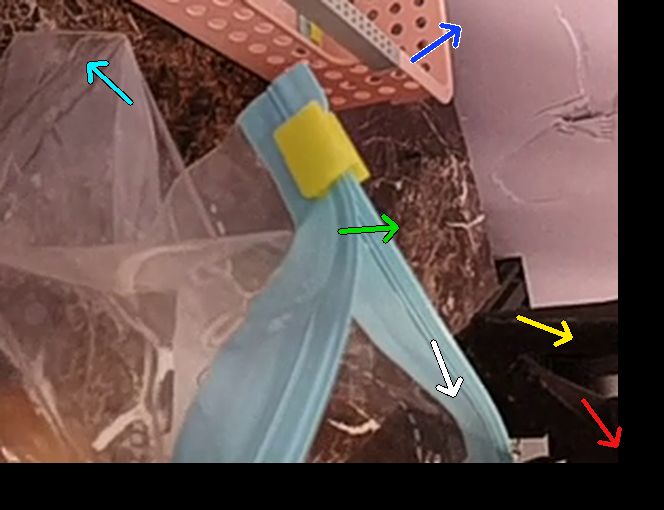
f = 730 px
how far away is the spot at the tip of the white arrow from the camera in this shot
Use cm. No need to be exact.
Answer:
13 cm.
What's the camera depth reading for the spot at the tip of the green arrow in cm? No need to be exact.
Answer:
About 49 cm from the camera.
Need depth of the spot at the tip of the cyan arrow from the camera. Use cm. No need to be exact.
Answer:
The spot at the tip of the cyan arrow sits about 27 cm away.
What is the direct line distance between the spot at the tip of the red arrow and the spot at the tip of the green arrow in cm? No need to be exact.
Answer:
Somewhere around 32 cm.
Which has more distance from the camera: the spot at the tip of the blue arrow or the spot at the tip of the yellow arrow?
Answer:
The spot at the tip of the blue arrow, by depth.
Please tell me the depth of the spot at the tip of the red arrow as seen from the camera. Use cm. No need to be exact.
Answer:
Estimated at 18 cm.
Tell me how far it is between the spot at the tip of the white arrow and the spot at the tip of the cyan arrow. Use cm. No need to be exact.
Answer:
Around 20 cm, point to point.
